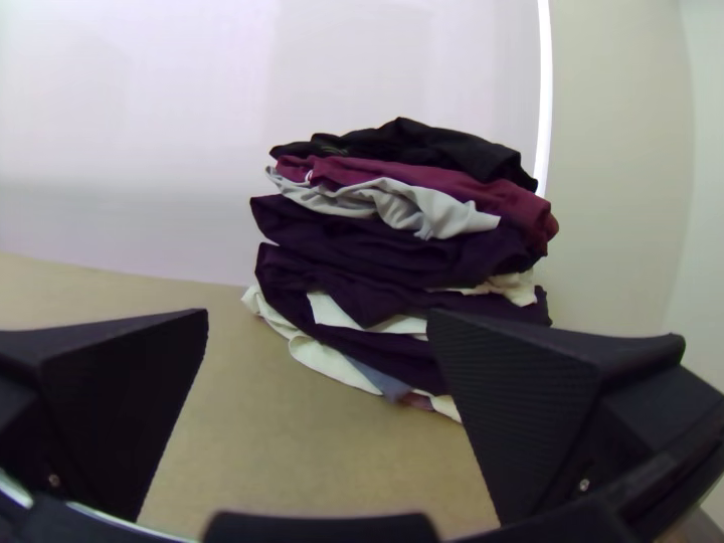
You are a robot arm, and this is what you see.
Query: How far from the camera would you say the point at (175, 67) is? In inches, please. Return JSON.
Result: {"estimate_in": 19.2}
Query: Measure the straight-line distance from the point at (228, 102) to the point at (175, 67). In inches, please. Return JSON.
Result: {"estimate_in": 5.2}
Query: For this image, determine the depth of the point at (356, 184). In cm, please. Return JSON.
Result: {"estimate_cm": 31.3}
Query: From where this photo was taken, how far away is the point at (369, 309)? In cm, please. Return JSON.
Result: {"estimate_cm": 31.6}
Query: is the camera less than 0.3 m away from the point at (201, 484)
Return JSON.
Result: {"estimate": true}
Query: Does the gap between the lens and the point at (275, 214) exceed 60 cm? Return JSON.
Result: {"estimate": false}
